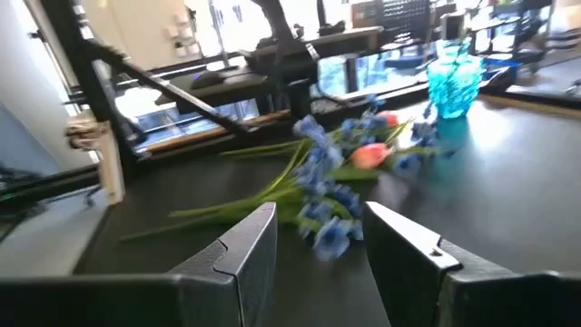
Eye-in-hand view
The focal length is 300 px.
From the point at (46, 189), how far is the point at (135, 167) (meters)? Leave out the unit.
0.162

From the point at (516, 61), how far is the point at (261, 298) (meters)? Leave out the unit.
4.986

From the point at (374, 116), how far is the point at (318, 159) (meters)? Leave out the unit.
0.209

i need the depth for the point at (374, 116)
Use meters. Leave out the unit.
0.511

From where this photo was taken, how far away is the point at (135, 167) (meters)? Leave out the unit.
0.560

